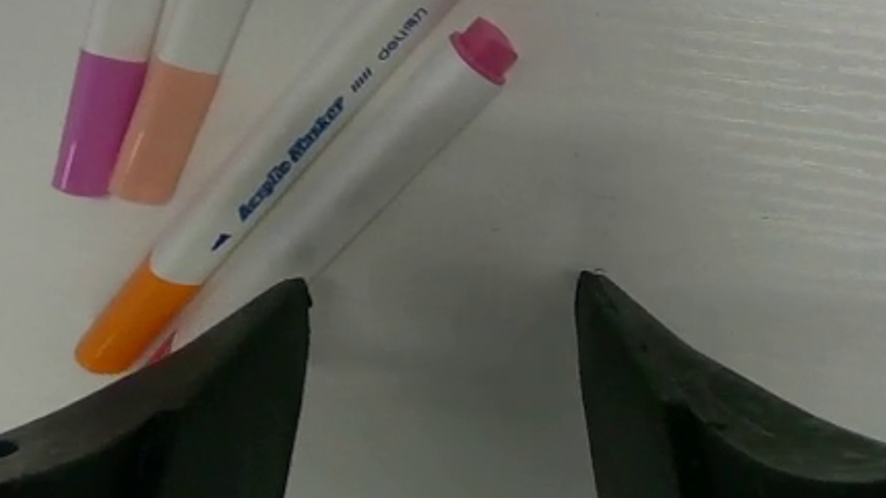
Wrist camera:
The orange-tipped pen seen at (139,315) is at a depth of 17 centimeters.
